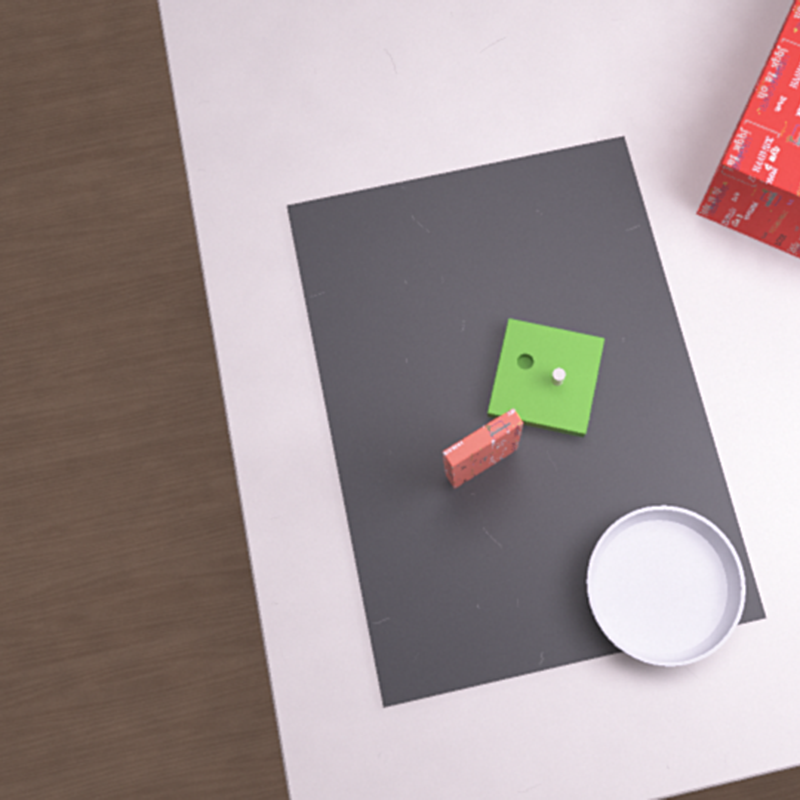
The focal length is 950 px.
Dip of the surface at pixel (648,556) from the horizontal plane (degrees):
0 degrees
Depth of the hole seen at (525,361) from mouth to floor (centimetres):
1.1 centimeters
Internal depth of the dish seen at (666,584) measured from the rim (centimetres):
1.8 centimeters
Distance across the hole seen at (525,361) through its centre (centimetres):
1.4 centimeters
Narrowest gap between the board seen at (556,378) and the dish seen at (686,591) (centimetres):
7.2 centimeters
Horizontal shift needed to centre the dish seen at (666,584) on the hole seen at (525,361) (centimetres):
20.7 centimeters
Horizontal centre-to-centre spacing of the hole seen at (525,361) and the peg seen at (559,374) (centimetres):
3.0 centimeters
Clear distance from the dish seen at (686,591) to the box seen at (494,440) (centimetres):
9.6 centimeters
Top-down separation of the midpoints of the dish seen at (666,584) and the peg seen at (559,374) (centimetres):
18.1 centimeters
